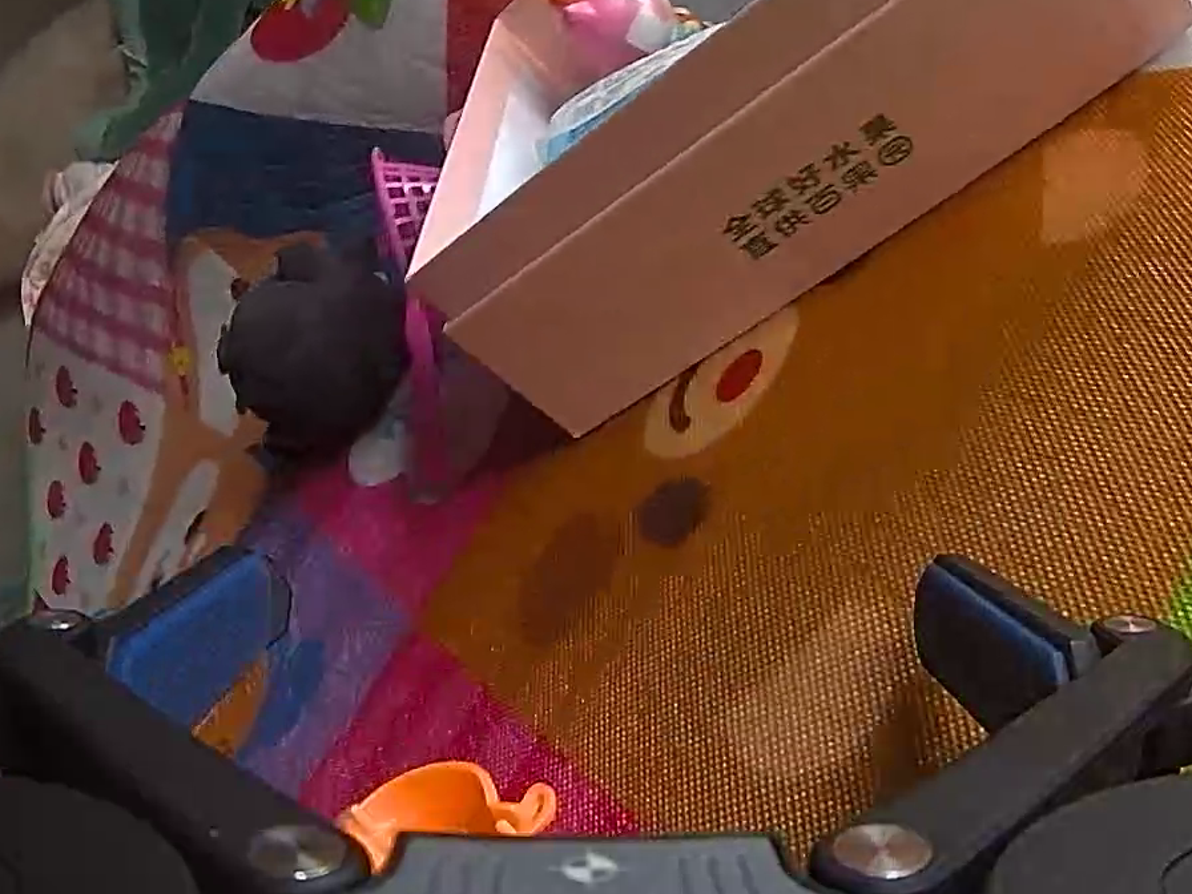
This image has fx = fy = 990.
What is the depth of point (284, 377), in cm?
36.6
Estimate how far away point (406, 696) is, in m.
0.262
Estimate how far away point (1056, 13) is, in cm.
19.3
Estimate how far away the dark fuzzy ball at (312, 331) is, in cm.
40.3
